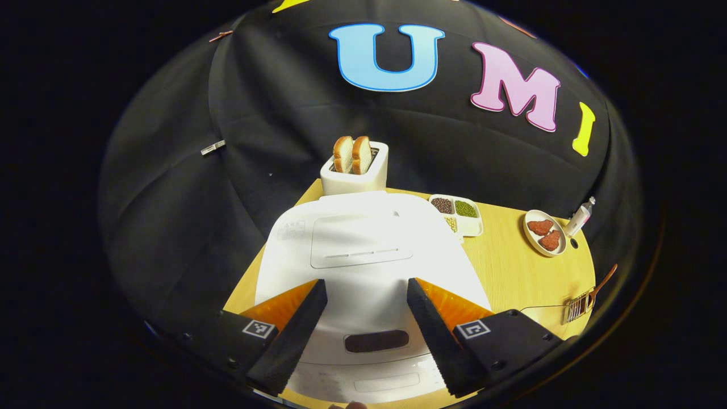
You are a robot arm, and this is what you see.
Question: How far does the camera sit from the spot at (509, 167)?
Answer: 469 millimeters.

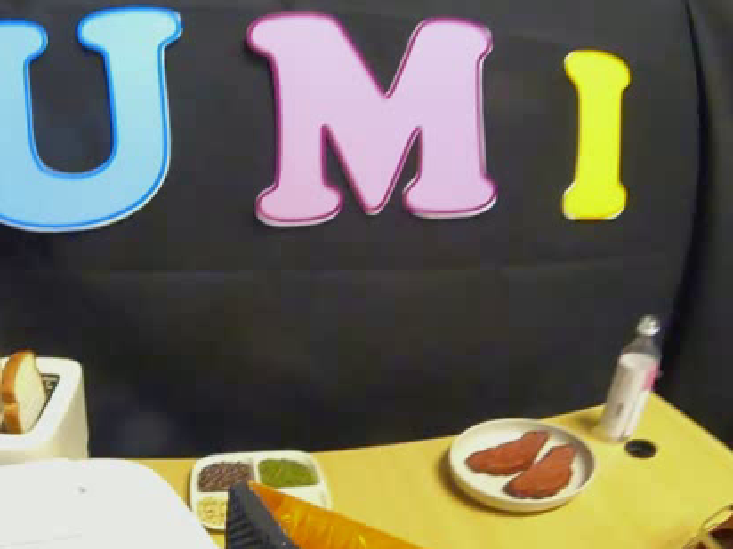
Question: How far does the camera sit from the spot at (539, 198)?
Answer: 852 millimeters.

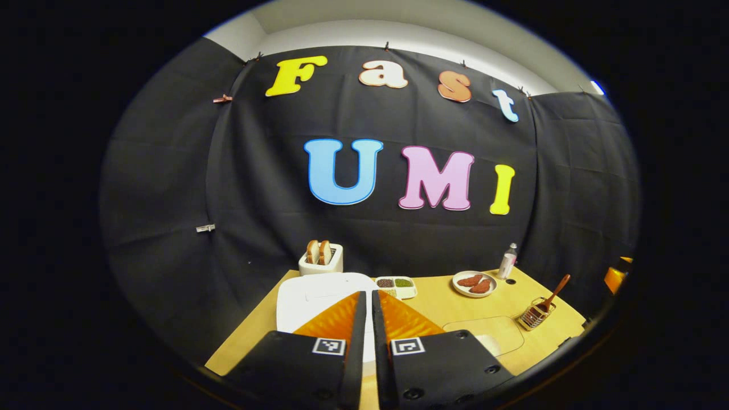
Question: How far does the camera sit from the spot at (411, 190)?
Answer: 768 millimeters.

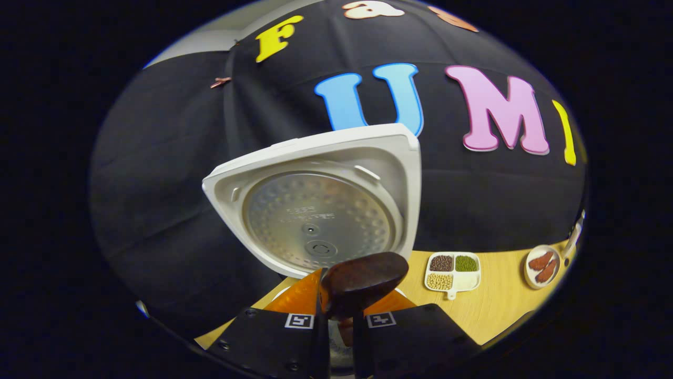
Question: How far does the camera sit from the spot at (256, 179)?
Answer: 166 millimeters.

